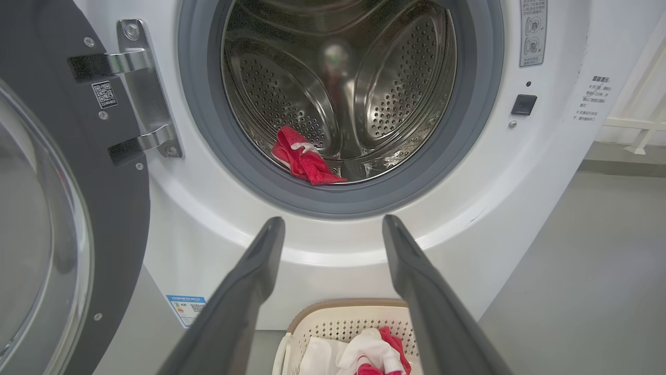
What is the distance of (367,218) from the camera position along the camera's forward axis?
0.362 meters

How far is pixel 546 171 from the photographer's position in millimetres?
296

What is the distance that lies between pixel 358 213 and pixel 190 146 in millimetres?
230

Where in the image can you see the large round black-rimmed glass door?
(57, 208)

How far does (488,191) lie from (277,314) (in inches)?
16.01

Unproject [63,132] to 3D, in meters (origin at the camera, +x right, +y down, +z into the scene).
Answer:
(-0.198, -0.035, 0.176)

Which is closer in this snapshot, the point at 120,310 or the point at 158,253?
the point at 120,310

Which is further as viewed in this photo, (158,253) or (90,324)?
(158,253)

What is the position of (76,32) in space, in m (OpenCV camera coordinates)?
(-0.195, -0.113, 0.179)

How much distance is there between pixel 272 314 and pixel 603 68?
570mm

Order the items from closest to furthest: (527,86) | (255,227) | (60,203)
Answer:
1. (60,203)
2. (527,86)
3. (255,227)

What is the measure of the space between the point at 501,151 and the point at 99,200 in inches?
16.40

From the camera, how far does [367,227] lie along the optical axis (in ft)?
1.210

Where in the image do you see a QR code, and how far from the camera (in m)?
[104, 95], 0.206 m

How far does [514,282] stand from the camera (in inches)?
23.95

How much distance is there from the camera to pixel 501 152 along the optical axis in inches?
11.84

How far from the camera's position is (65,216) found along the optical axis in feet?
0.633

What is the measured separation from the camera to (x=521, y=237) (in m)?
0.353

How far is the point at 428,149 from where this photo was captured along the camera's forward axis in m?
0.329
